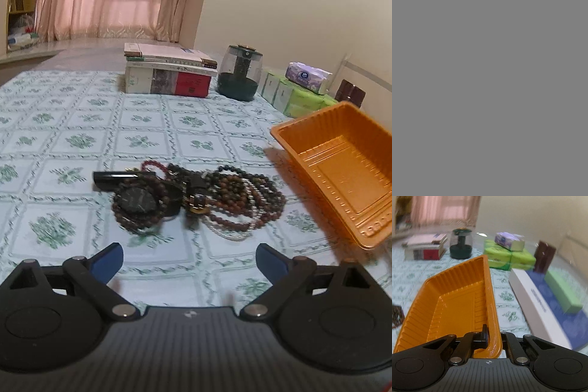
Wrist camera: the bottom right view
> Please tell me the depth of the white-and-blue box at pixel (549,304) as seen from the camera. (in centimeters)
30.8 cm
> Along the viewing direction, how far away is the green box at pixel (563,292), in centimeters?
31.3 cm
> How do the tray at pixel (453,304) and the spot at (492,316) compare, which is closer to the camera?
the spot at (492,316)
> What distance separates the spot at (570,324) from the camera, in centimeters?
26.2 cm
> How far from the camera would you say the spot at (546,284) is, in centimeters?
39.8 cm
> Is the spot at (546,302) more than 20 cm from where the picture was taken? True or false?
true
